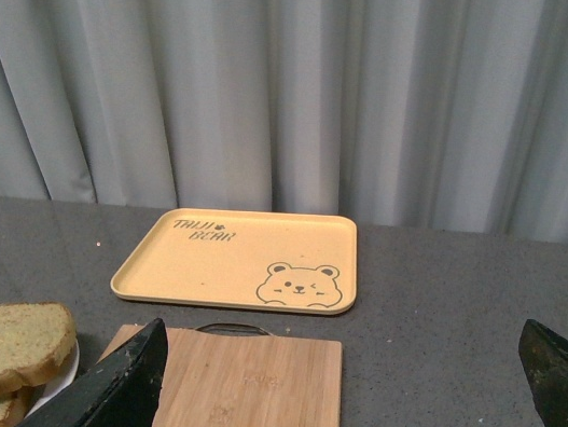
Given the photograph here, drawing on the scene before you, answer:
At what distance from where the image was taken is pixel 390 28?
0.576 metres

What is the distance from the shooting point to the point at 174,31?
60.9cm

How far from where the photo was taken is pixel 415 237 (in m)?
0.649

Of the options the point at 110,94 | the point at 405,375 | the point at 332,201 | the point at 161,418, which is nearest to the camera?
the point at 161,418

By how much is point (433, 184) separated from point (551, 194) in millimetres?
172

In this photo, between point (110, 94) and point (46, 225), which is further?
point (46, 225)

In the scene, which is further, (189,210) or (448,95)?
(189,210)

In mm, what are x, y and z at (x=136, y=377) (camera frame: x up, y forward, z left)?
(-32, 82, 28)

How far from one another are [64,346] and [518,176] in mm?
637

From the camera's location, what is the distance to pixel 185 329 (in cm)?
45.4

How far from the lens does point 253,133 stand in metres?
0.647

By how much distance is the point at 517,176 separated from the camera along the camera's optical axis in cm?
64.2

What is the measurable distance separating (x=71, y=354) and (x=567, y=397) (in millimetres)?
418

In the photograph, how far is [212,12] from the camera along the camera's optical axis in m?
0.558

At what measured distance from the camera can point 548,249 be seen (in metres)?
0.613

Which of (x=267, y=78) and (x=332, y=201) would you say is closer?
(x=267, y=78)

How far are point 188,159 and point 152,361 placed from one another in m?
0.633

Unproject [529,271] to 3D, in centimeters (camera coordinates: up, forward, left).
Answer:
(-7.8, 56.3, -33.3)

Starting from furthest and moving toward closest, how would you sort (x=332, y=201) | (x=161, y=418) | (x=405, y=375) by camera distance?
(x=332, y=201) → (x=405, y=375) → (x=161, y=418)

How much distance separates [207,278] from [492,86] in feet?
1.507

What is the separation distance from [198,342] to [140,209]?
1.245 ft

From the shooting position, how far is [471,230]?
26.40 inches

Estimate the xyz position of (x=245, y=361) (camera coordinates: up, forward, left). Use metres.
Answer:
(-0.143, 0.409, 0.037)
